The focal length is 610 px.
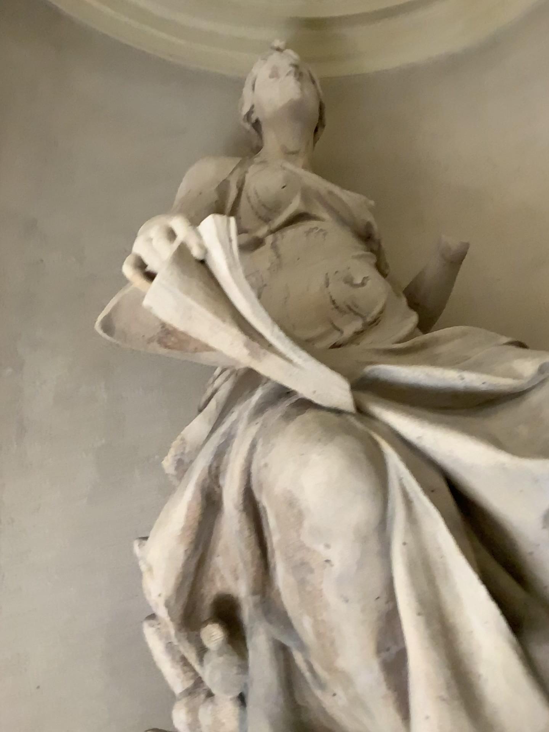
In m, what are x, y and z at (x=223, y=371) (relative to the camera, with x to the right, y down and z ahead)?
(-0.15, 0.02, 1.71)

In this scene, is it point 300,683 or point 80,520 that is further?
point 80,520

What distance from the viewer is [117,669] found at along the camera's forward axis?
1.90 metres

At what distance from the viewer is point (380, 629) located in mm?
1215

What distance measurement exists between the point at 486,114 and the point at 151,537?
9.44 feet

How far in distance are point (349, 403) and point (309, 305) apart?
0.70 metres

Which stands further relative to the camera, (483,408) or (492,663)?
(483,408)

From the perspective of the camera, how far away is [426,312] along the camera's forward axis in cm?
223

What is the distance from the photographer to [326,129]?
3375 millimetres

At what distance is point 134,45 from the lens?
3236 mm

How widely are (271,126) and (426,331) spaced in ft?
3.63

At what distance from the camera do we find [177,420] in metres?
2.38

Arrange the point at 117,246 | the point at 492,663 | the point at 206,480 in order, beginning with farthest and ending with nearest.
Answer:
the point at 117,246
the point at 206,480
the point at 492,663

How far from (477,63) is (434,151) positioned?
2.06ft

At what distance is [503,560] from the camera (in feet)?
4.21

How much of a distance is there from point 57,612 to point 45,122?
6.47 ft

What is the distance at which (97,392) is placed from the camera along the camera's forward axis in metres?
2.27

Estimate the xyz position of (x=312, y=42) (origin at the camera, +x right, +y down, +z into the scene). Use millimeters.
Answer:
(216, -1919, 3648)

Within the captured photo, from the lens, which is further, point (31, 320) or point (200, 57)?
point (200, 57)

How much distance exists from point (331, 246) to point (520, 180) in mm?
1468

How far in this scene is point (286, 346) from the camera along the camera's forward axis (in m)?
1.27

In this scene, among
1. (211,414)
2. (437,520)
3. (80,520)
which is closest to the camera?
(437,520)

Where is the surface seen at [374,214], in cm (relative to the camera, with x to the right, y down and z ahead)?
(50, -76, 311)
